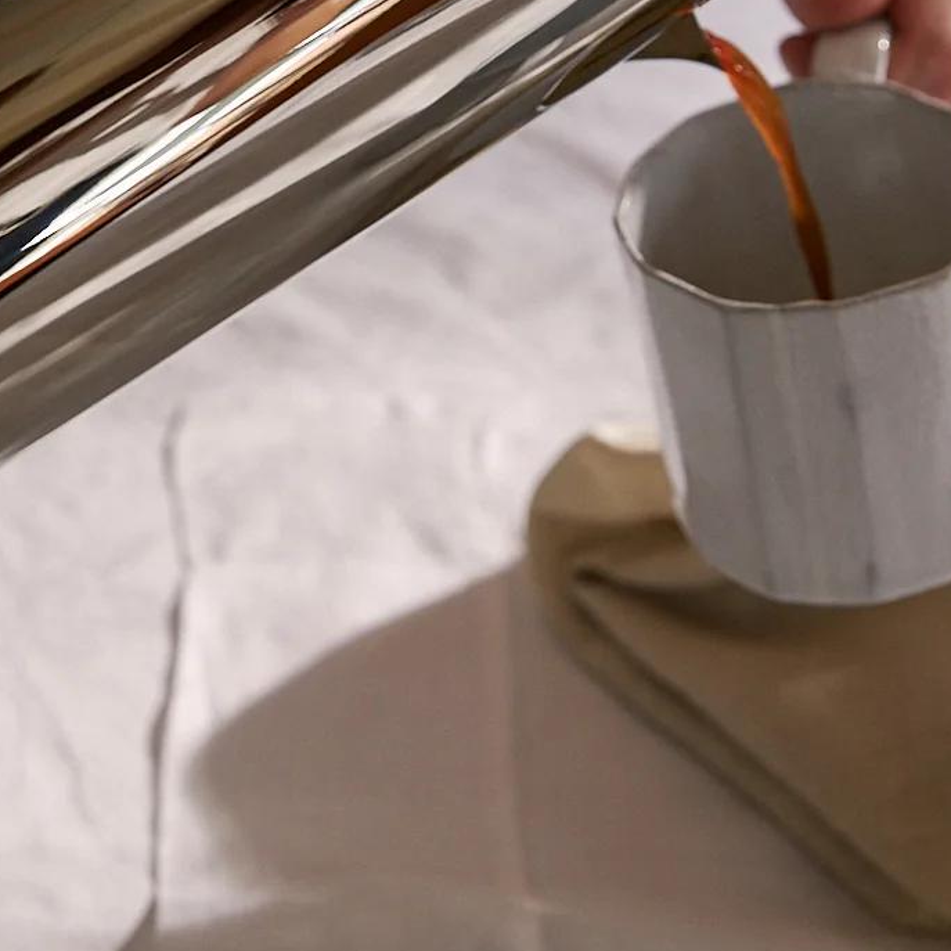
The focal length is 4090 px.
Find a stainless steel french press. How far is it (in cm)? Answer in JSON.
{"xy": [165, 61], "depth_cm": 72.3}
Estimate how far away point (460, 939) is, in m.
0.83
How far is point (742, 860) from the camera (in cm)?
85.7
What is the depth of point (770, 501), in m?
0.83
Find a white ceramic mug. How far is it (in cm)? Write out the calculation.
Location: (853, 373)
Opposite edges: (820, 38), (865, 605)
Size in the image = sqrt((865 - 820)**2 + (605 - 38)**2) = 569 px
True size ~ 11.6 cm
Depth = focal length * true size / size in the image = 4090 * 11.6 / 569 = 83.4 cm
